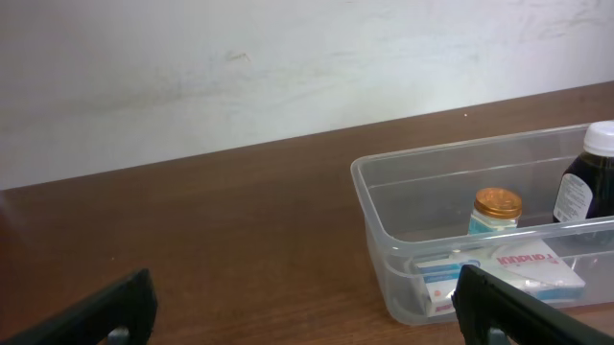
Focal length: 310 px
Q1. How far away from the viewer does the spot at [348, 182] sit (mm)? No need to be exact. Say it as you would aloud.
A1. Four hundred fifty-eight millimetres.

Q2. which of the spot at [47, 221] and the spot at [541, 172] does the camera see from farther away
A2. The spot at [47, 221].

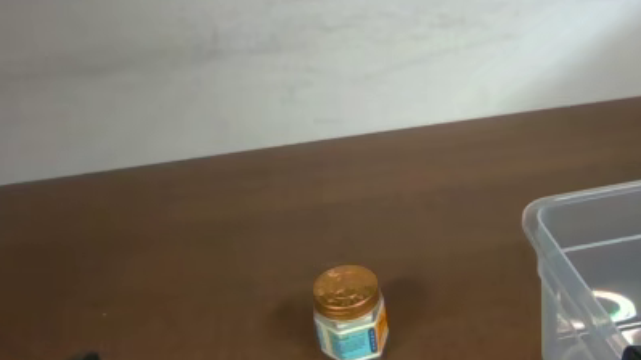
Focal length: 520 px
Q3. How far away from the viewer does the spot at [588, 50] sit (mm)? No need to be exact. Say it as you would aloud.
A3. Five hundred eighty-five millimetres.

Q4. which of the spot at [587, 175] and the spot at [534, 139] does the camera see from farther away
A4. The spot at [534, 139].

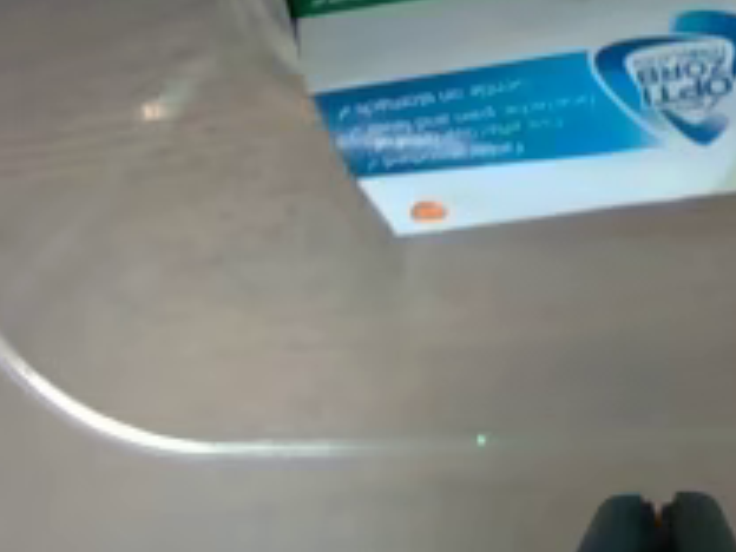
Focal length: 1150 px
Q5. How far away from the viewer does the spot at [610, 104] sit (mm)? No need to be exact. Say it as you would aloud.
A5. One hundred thirty-one millimetres.

Q6. which of the spot at [104, 146] and the spot at [175, 525] does the camera see from farther away
A6. The spot at [175, 525].

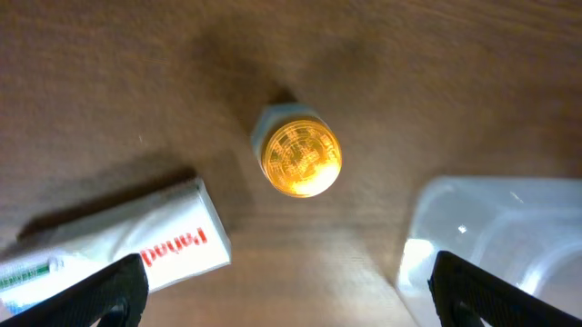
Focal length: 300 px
Q7. How far away from the viewer does the spot at [321, 35] sit (mm)? No need to be exact. Say it as you would aloud.
A7. One hundred seventy-nine millimetres.

Q8. which of the spot at [91, 56] and the spot at [414, 75] does the camera see from farther away
A8. The spot at [414, 75].

